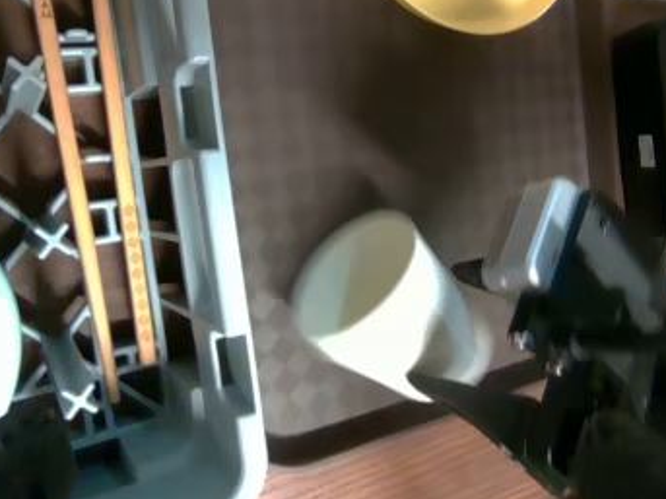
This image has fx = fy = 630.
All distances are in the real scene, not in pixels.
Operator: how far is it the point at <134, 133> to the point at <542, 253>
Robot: 7.1 inches.
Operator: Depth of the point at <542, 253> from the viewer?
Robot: 7.9 inches.
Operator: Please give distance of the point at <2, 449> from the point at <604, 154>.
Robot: 17.4 inches.
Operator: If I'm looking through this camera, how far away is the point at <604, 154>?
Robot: 17.4 inches.
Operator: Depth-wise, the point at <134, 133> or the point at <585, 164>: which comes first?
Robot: The point at <134, 133>.
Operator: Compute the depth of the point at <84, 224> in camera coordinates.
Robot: 10.5 inches.
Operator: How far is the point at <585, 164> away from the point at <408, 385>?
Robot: 8.8 inches.
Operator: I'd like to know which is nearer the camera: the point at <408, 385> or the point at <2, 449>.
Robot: The point at <2, 449>.
